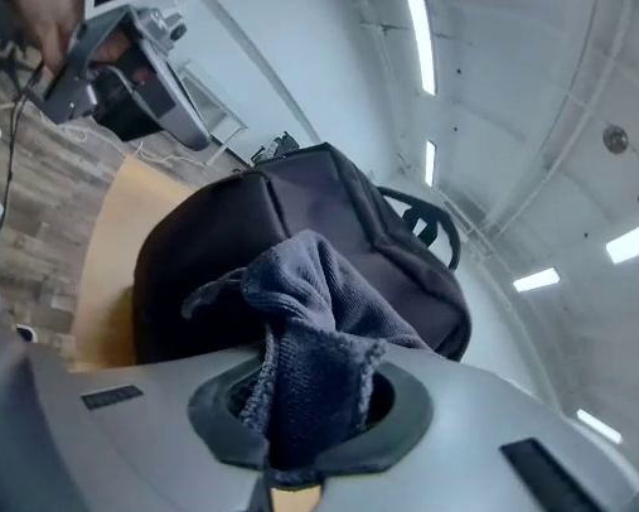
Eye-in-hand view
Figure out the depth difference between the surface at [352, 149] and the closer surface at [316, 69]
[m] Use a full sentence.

The depth gap between the surface at [316, 69] and the farther surface at [352, 149] is 1.60 m.

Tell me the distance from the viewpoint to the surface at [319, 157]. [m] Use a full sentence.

The surface at [319, 157] has a depth from the camera of 0.22 m.

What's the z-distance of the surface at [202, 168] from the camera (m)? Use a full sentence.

Seen from the camera, the surface at [202, 168] lies at a depth of 2.01 m.

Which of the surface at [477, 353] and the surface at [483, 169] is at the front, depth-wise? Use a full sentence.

Out of the surface at [477, 353] and the surface at [483, 169], closest to the camera is the surface at [483, 169].

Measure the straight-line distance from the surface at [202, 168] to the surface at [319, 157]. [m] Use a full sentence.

Taking depth into account, the surface at [202, 168] and the surface at [319, 157] are 2.52 m apart.

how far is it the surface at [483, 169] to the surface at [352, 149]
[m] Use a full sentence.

The surface at [483, 169] and the surface at [352, 149] are 2.61 m apart.

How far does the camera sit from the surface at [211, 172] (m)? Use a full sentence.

The range from the camera to the surface at [211, 172] is 2.16 m.

